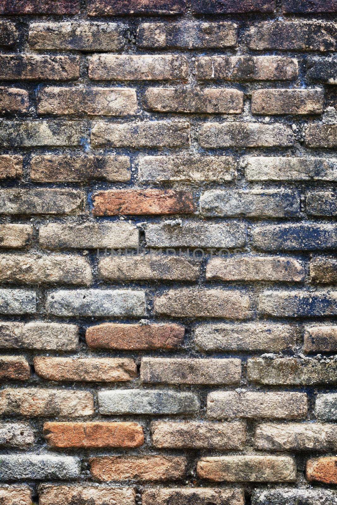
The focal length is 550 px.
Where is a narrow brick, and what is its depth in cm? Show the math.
Pixel: (142, 202)
Edges: (92, 203), (192, 202)
Apparent size = sqrt((192 - 92)^2 + (203 - 202)^2) = 100 px
Physical size: about 20.9 cm
Distance from the camera = focal length * physical size / apparent size = 550 * 20.9 / 100 = 115.0 cm
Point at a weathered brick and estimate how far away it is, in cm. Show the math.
Pixel: (195, 234)
Edges: (145, 234), (246, 234)
Apparent size = 246 - 145 = 101 px
Physical size: about 21.0 cm
Distance from the camera = focal length * physical size / apparent size = 550 * 21.0 / 101 = 114.4 cm
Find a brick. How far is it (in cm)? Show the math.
Pixel: (85, 369)
Edges: (33, 367), (136, 370)
Apparent size = sqrt((136 - 33)^2 + (370 - 367)^2) = 103 px
Physical size: about 21.1 cm
Distance from the camera = focal length * physical size / apparent size = 550 * 21.1 / 103 = 112.7 cm
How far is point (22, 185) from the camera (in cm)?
117.2
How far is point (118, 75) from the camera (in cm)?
115.8
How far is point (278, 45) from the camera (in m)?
1.16
